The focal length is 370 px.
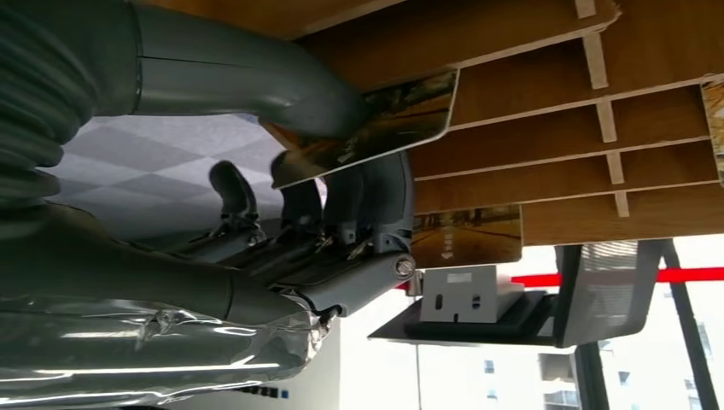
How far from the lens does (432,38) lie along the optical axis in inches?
4.55

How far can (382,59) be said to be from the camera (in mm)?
120

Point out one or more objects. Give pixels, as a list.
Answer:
- printed card (376, 128)
